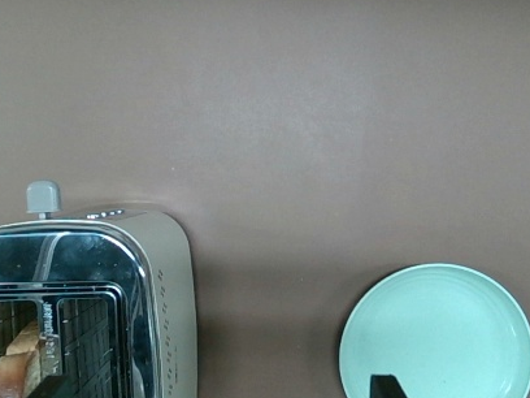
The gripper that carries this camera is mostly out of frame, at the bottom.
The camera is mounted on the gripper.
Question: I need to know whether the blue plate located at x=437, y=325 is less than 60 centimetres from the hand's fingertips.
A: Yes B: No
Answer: A

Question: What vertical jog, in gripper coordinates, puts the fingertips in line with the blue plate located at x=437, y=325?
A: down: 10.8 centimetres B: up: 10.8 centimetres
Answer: A

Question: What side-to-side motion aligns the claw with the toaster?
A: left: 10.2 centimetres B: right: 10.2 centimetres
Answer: A

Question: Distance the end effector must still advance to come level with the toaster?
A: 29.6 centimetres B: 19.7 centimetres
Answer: B

